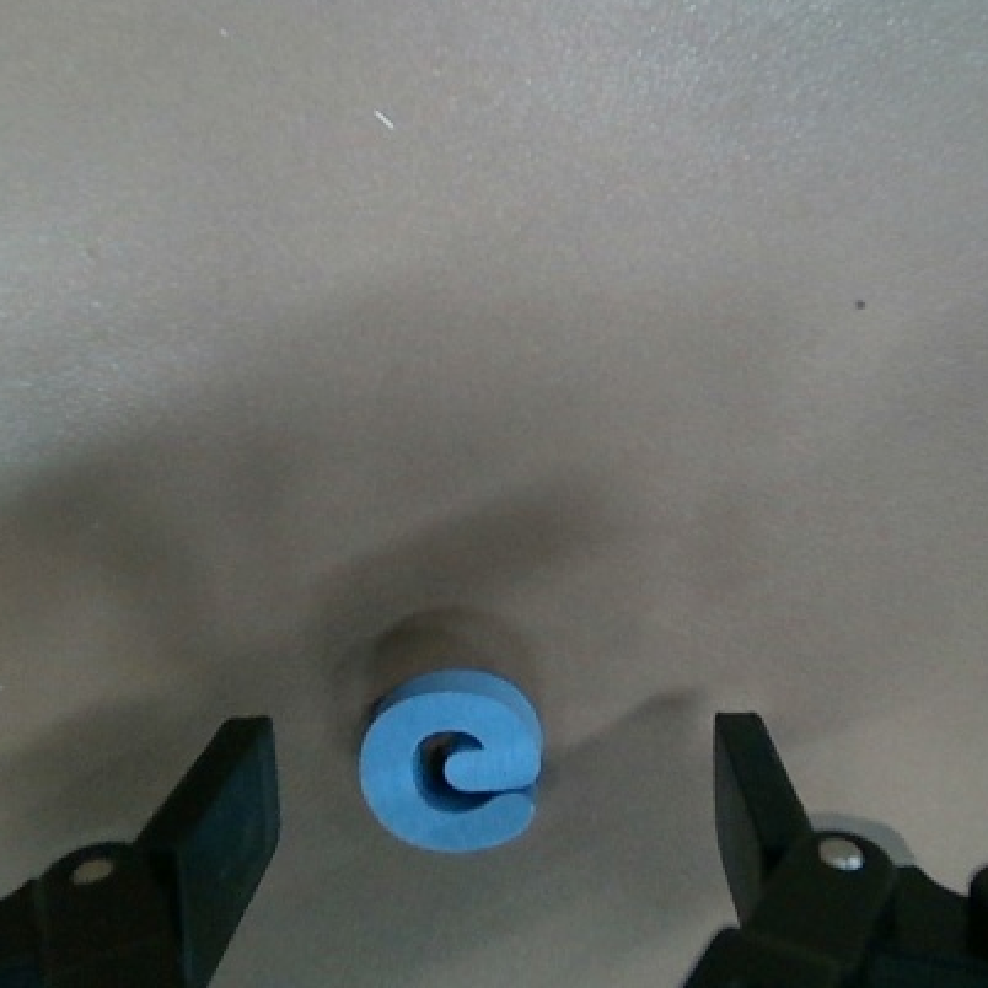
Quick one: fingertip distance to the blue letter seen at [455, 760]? It measures 7 mm.
